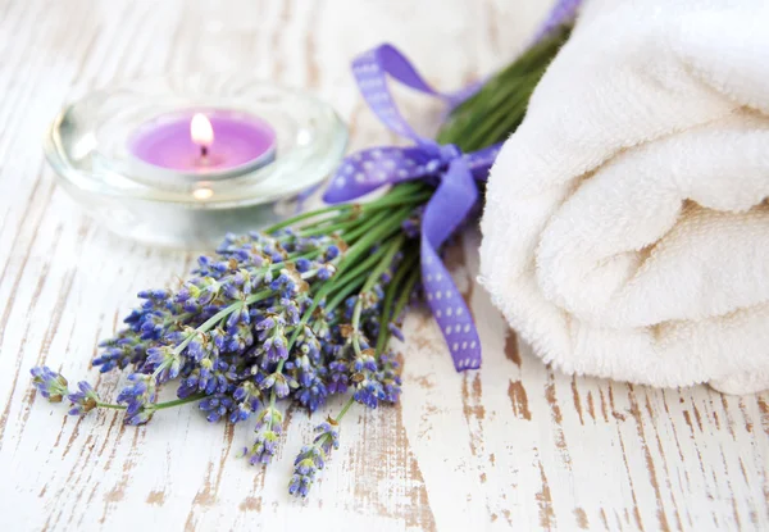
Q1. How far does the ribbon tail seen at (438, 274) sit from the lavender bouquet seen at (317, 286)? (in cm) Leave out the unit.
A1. 3.7

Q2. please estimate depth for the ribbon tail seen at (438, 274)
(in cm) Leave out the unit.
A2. 40.1

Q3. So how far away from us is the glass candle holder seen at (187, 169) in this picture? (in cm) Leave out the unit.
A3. 42.3

